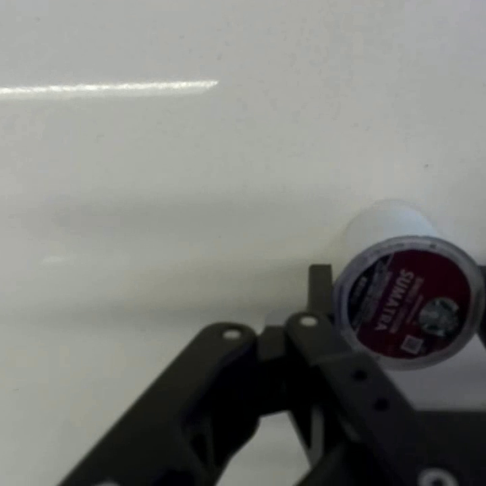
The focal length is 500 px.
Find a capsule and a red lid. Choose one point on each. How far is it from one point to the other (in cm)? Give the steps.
Capsule: pixel (406, 291), depth ≈ 15.9 cm
Red lid: pixel (399, 321), depth ≈ 16.3 cm
Gap in the image plane ≈ 1.0 cm
Depth gap = 16.3 - 15.9 = 0.4 cm
Distance = sqrt(gap in the image plane^2 + depth gap^2) = sqrt(1.0^2 + 0.4^2) = 1.1 cm
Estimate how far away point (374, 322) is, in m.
0.163
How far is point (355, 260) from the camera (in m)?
0.156
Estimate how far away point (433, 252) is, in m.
0.154
